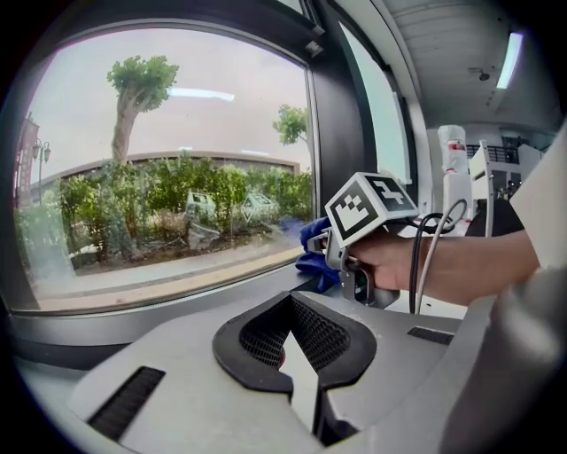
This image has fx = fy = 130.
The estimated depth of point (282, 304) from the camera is 3.6 inches.
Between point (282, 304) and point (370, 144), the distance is 13.5 inches.
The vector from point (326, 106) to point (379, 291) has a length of 15.7 inches.
